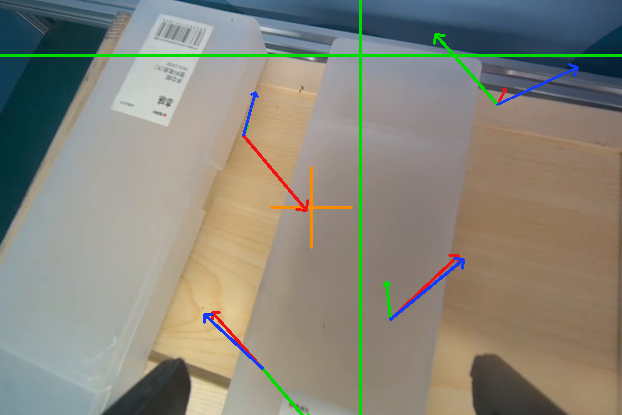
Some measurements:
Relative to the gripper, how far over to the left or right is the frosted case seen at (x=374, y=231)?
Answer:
right: 2 cm
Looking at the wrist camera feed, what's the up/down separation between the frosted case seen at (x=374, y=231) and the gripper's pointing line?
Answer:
up: 2 cm
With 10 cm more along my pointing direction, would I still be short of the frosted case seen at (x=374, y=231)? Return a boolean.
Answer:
false
